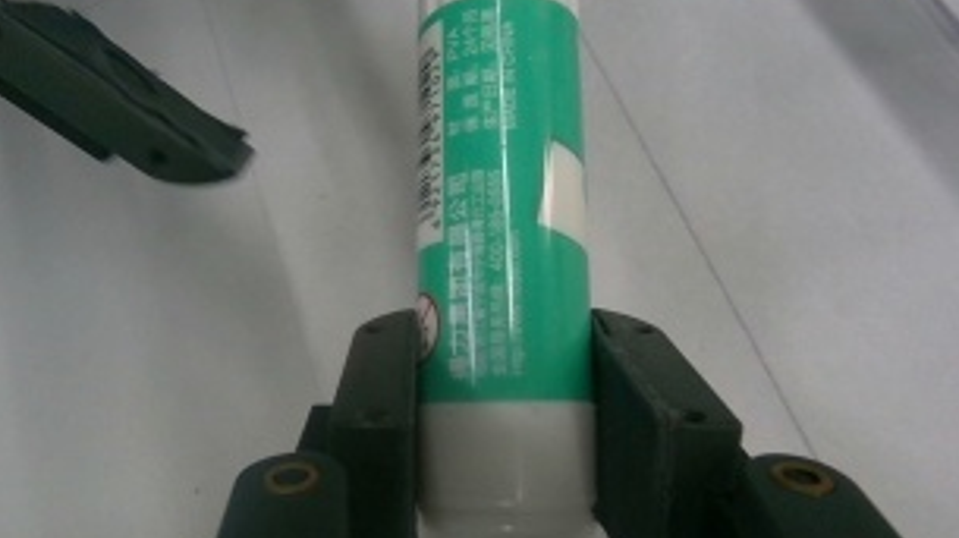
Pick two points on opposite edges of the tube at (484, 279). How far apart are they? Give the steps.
Real size: about 1.9 cm
Edge pixels: (423, 282), (587, 275)
Apparent size = sqrt((587 - 423)^2 + (282 - 275)^2) = 164 px
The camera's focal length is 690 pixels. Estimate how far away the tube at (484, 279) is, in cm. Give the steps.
Depth = focal length * real size / apparent size = 690 * 1.9 / 164 = 8.0 cm
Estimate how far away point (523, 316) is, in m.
0.076
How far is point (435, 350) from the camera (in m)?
0.079
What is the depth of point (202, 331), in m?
0.169
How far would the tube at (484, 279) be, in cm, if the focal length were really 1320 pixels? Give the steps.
Depth = focal length * real size / apparent size = 1320 * 1.9 / 164 = 15.3 cm
